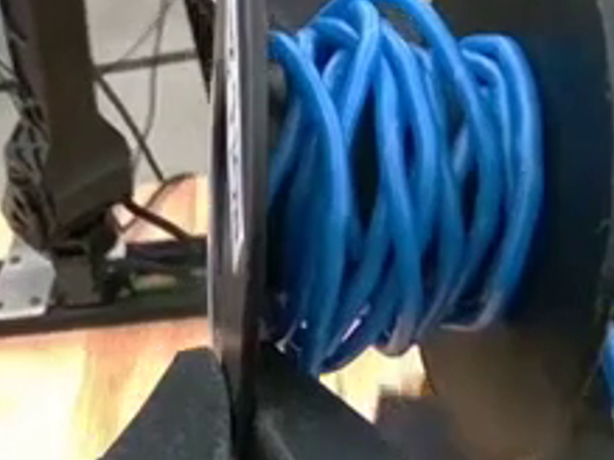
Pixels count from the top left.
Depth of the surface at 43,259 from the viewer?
70.7 centimetres.
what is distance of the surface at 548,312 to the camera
11.5 centimetres.
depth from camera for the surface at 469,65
12.2 centimetres.
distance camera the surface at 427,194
11.3 centimetres.
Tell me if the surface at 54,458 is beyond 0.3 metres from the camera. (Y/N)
Y.
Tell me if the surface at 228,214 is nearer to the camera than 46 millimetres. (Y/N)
N.
